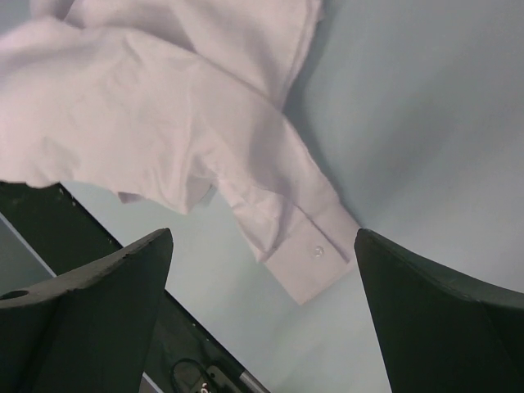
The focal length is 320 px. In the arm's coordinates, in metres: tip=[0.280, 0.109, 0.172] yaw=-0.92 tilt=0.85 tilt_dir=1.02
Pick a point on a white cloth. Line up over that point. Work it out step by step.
White cloth: at (150, 98)
Where the gripper would land: (330, 198)
Error right in the image ≈ -0.143 m
Error up in the image ≈ 0.090 m
Image right, in the arm's axes = (cos(yaw), sin(yaw)) = (cos(-0.92), sin(-0.92)) = (0.606, -0.796)
Image up, in the arm's axes = (-sin(yaw), cos(yaw)) = (0.796, 0.606)
Move = error right × image right + error up × image up = -0.143 × (0.606, -0.796) + 0.090 × (0.796, 0.606) = (-0.015, 0.168) m
Goal = tip + move = (0.280, 0.109) + (-0.015, 0.168) = (0.265, 0.277) m
Length of the move = √((-0.015)² + 0.168²) = 0.169 m
Already lined up (within 0.02 m)? 0.169 ≥ 0.02, so no
